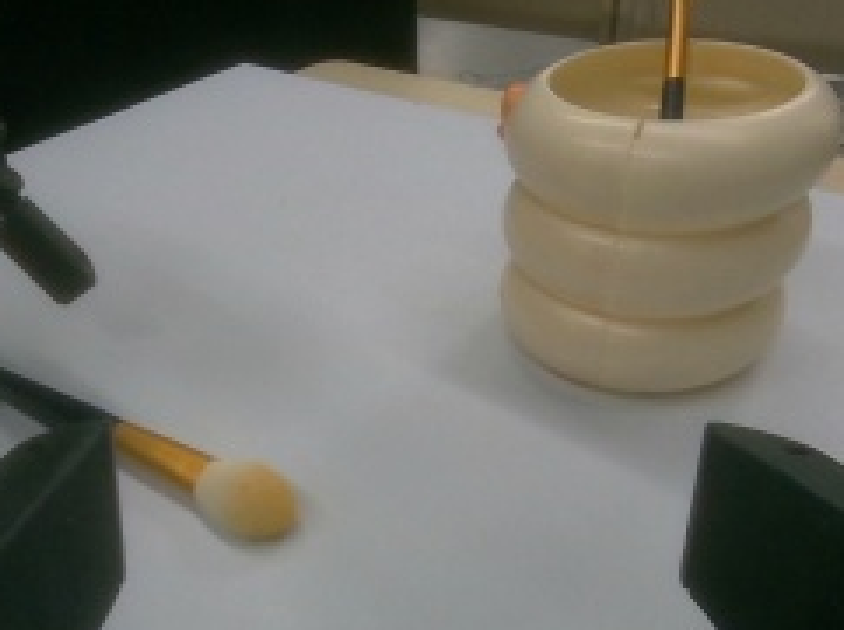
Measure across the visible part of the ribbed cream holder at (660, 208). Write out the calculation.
Physical size ≈ 9.7 cm
Opposite edges: (507, 213), (812, 219)
Size in the image = √((812 - 507)² + (219 - 213)²) = 305 px
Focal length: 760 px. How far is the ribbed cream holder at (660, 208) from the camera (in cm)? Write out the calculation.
Depth = focal length · physical size / size in the image = 760 · 9.7 / 305 = 24.2 cm
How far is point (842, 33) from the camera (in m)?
1.324
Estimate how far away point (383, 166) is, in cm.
45.8
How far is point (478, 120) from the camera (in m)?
0.496
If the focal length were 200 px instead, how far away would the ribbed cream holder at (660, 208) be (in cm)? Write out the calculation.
Depth = focal length · physical size / size in the image = 200 · 9.7 / 305 = 6.4 cm
